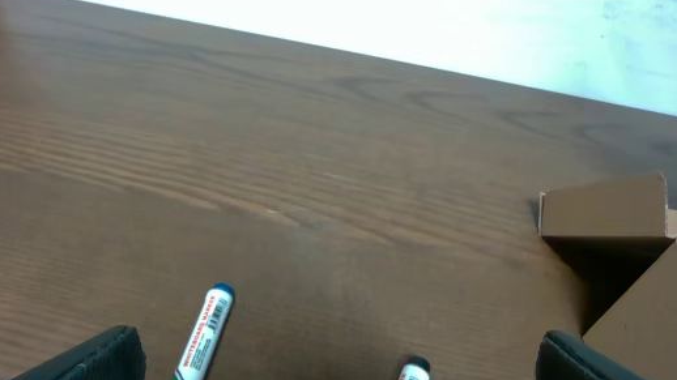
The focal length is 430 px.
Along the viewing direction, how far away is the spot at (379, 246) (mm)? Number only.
321
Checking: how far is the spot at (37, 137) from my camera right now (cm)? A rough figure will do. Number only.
36
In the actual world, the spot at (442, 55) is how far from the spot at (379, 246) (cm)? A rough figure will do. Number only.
35
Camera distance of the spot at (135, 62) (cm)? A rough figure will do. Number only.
48
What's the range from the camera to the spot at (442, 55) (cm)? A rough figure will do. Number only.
57
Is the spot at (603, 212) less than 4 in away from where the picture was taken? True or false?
False
